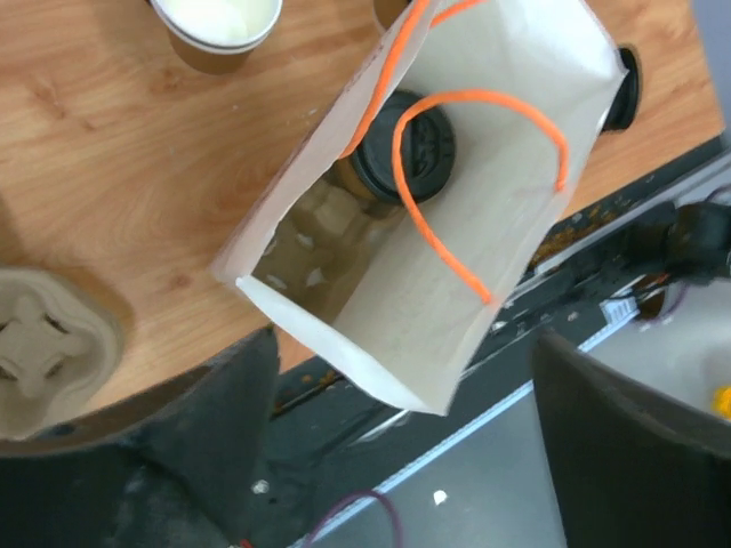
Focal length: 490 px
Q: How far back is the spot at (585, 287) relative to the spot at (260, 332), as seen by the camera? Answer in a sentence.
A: The spot at (585, 287) is 45.5 cm farther back.
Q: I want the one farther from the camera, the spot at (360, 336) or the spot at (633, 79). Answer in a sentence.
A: The spot at (633, 79) sits farther back.
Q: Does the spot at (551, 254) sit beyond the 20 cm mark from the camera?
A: yes
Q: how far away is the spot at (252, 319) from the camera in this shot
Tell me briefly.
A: About 46.1 cm from the camera.
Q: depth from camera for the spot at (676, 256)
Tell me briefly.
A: Roughly 51.6 cm from the viewpoint.
